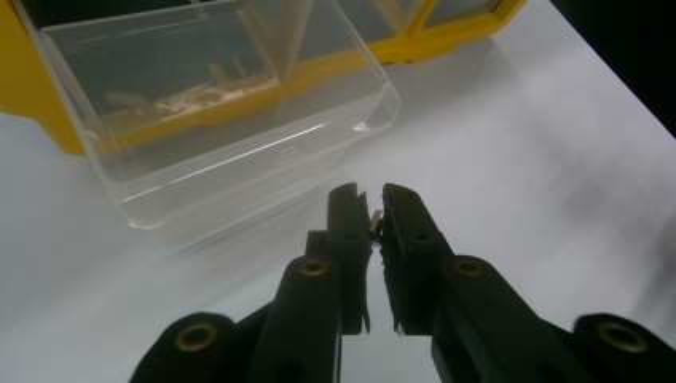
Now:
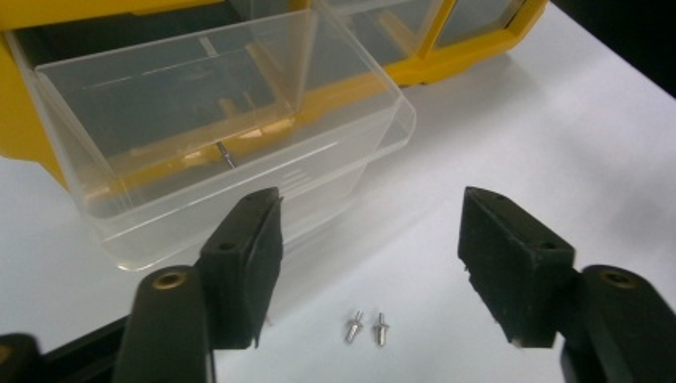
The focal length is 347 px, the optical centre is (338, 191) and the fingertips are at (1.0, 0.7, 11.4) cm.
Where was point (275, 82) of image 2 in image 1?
[265, 50]
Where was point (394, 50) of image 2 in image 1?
[383, 26]
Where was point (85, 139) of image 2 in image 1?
[82, 100]
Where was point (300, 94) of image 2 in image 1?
[291, 66]
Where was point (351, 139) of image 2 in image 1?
[341, 120]
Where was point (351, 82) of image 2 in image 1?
[340, 56]
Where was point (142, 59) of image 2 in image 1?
[139, 23]
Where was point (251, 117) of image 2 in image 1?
[241, 84]
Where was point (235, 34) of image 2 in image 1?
[229, 1]
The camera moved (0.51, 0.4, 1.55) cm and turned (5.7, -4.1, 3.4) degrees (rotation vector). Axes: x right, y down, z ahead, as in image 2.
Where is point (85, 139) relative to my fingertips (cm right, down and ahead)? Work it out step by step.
Same point in image 1: (82, 100)
Lens distortion: small
Corrected for the turn = (82, 100) rotated by (-5.7, 4.1, -3.4) degrees = (119, 153)
Disparity in x = 119 - 85 = 34 px
Pixels from centre = 119 - 338 = -219 px
Depth = (focal length · move right - pixels from centre · move ahead) / disparity = (347 · 0.51 - (-219) · 1.55) / 34 = (176.97 - (-339.45)) / 34 = 516.42 / 34 = 15.2 cm
Right of the camera = (x - centre x) · depth / focal length = (85 - 338) · 15.2 / 347 = -11.1 cm
Down from the camera = (y - centre y) · depth / focal length = (139 - 191) · 15.2 / 347 = -2.3 cm
From the fingertips = (right, down, depth) - fingertips = (-11.1, -2.3, 15.2) - (1.0, 0.7, 11.4) = (-12.1, -3.0, 3.8) cm
Between the fingers? no
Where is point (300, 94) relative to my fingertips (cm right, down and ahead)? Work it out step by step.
Same point in image 1: (291, 66)
Lens distortion: small
Corrected for the turn = (291, 66) rotated by (-5.7, 4.1, -3.4) degrees = (311, 107)
Disparity in y = 107 - 94 = 13 px
Pixels from centre = 107 - 191 = -84 px
Depth = (focal length · move down - pixels from centre · move ahead) / disparity = (347 · 0.4 - (-84) · 1.55) / 13 = (138.8 - (-130.2)) / 13 = 269 / 13 = 20.7 cm
Right of the camera = (x - centre x) · depth / focal length = (300 - 338) · 20.7 / 347 = -2.3 cm
Down from the camera = (y - centre y) · depth / focal length = (94 - 191) · 20.7 / 347 = -5.8 cm
From the fingertips = (right, down, depth) - fingertips = (-2.3, -5.8, 20.7) - (1.0, 0.7, 11.4) = (-3.3, -6.5, 9.3) cm
Between the fingers? no
